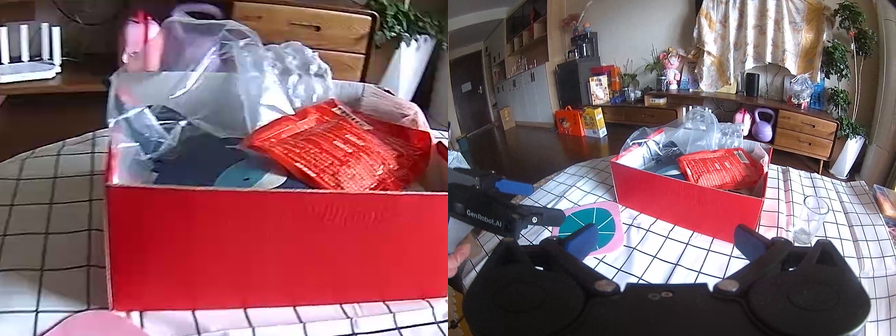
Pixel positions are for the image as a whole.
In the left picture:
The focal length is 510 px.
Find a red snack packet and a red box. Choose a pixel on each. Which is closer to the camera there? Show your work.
Red snack packet: at (345, 152), depth ≈ 39.3 cm
Red box: at (293, 244), depth ≈ 33.7 cm
Compare the depths: 33.7 < 39.3
Answer: red box
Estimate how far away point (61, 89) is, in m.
1.604
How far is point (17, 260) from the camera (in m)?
0.390
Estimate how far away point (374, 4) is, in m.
1.647
